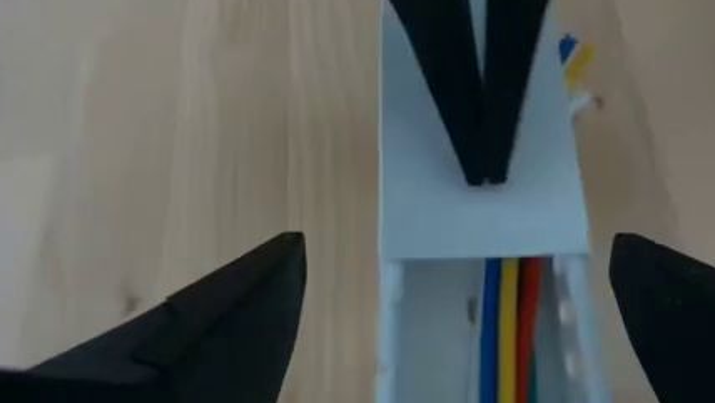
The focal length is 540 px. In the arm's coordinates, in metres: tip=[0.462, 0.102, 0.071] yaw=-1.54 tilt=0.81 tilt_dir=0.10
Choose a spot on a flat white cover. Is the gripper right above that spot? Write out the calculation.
Flat white cover: at (485, 198)
Where the gripper would land: (466, 315)
Error right in the image ≈ 0.006 m
Error up in the image ≈ 0.020 m
Image right, in the arm's axes = (cos(yaw), sin(yaw)) = (cos(-1.54), sin(-1.54)) = (0.031, -1.000)
Image up, in the arm's axes = (-sin(yaw), cos(yaw)) = (1.000, 0.031)
Move = error right × image right + error up × image up = 0.006 × (0.031, -1.000) + 0.020 × (1.000, 0.031) = (0.020, -0.005) m
New position = tip + move = (0.462, 0.102) + (0.020, -0.005) = (0.482, 0.097) m
Length of the move = √(0.020² + (-0.005)²) = 0.021 m
Lined up (within 0.02 m)? 0.021 ≥ 0.02, so no
